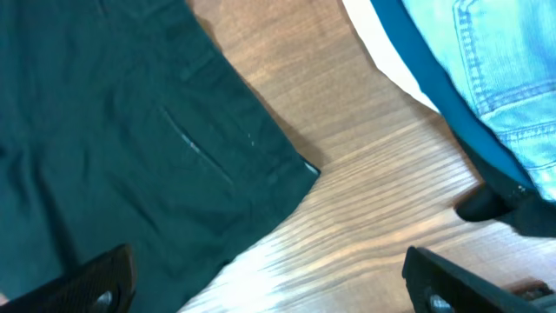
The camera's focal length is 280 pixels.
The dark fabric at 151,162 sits 31.0 centimeters from the gripper's fingertips.
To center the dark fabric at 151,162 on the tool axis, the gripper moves 16.0 centimeters to the left and 8.6 centimeters down.
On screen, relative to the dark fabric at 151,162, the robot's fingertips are lower.
